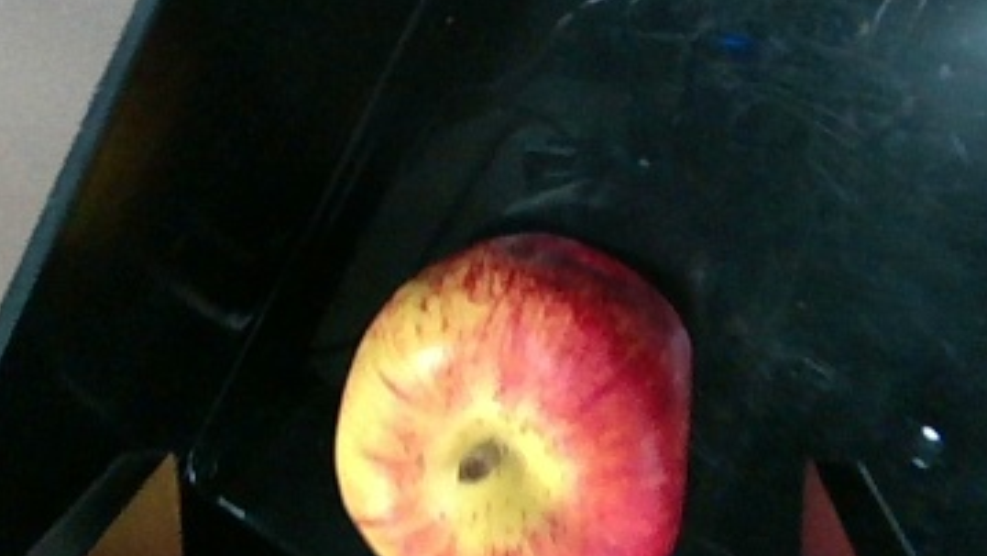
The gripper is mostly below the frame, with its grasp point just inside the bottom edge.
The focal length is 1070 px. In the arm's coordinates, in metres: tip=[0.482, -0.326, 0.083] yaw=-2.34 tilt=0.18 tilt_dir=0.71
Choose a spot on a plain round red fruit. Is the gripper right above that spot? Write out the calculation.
Plain round red fruit: at (515, 397)
Spot straight below the gripper: (524, 471)
Gap right in the image ≈ -0.001 m
Gap up in the image ≈ 0.013 m
Image right, in the arm's axes = (cos(yaw), sin(yaw)) = (cos(-2.34), sin(-2.34)) = (-0.696, -0.718)
Image up, in the arm's axes = (-sin(yaw), cos(yaw)) = (0.718, -0.696)
Move = gap right × image right + gap up × image up = -0.001 × (-0.696, -0.718) + 0.013 × (0.718, -0.696) = (0.010, -0.008) m
Target = tip + move = (0.482, -0.326) + (0.010, -0.008) = (0.492, -0.334) m
Length of the move = √(0.010² + (-0.008)²) = 0.013 m
Lined up (within 0.02 m)? 0.013 < 0.02, so yes
